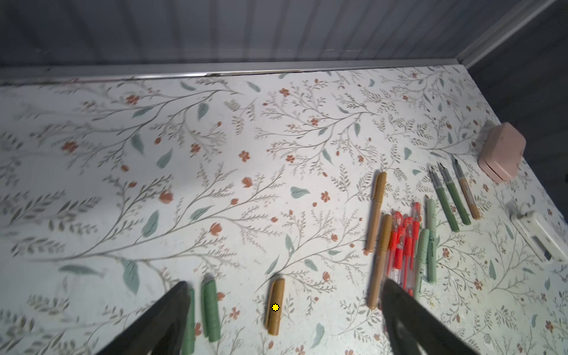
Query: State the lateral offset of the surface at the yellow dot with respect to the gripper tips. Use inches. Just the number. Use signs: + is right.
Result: -0.4
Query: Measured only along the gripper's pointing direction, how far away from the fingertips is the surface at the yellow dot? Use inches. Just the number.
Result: 3.4
